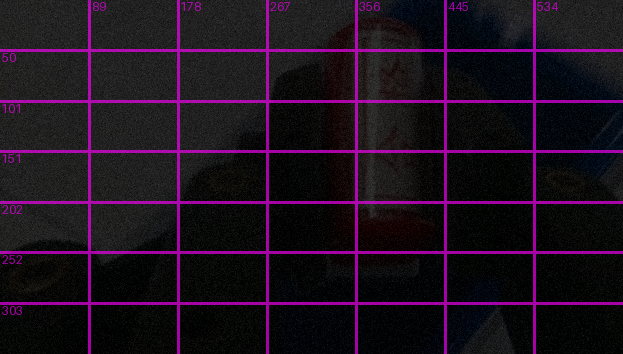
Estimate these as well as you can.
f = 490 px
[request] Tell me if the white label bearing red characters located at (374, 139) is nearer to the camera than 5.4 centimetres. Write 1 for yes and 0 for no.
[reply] 0
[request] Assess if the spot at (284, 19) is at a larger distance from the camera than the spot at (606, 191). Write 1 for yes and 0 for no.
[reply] 1
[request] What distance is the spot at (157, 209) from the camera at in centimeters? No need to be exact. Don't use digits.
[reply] seventeen centimetres
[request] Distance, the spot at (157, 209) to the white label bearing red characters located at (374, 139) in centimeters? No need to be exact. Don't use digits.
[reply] ten centimetres
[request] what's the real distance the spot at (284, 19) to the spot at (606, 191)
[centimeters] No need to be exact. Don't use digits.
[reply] fourteen centimetres
